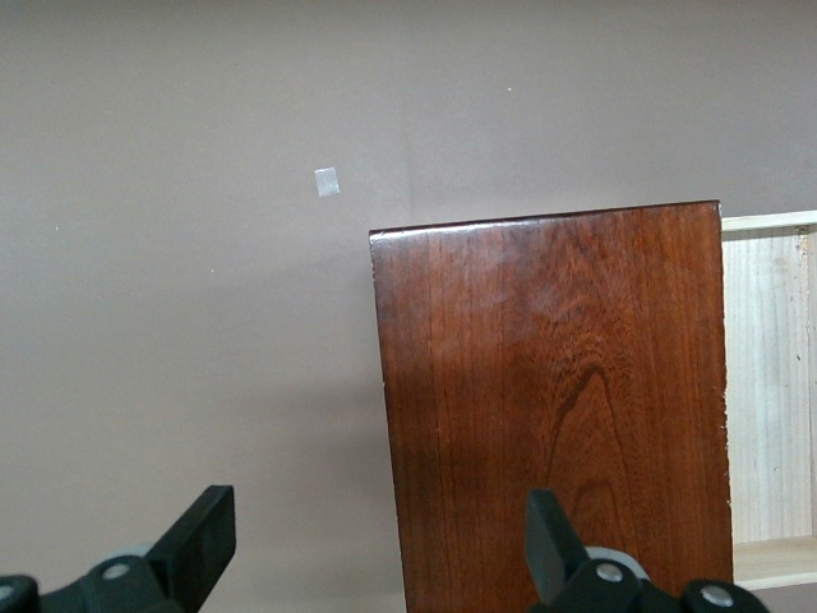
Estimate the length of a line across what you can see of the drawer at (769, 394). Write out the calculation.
Physical span ≈ 31.4 cm
Opposite edges: (769, 215), (769, 584)
Span in the image = 584 - 215 = 369 px
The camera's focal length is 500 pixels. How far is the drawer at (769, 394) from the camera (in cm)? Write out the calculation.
Depth = focal length * physical span / span in the image = 500 * 31.4 / 369 = 42.5 cm
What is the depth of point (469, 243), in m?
0.358
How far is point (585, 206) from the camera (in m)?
0.563
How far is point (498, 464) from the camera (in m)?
0.373
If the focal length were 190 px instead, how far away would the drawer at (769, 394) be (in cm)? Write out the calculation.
Depth = focal length * physical span / span in the image = 190 * 31.4 / 369 = 16.2 cm
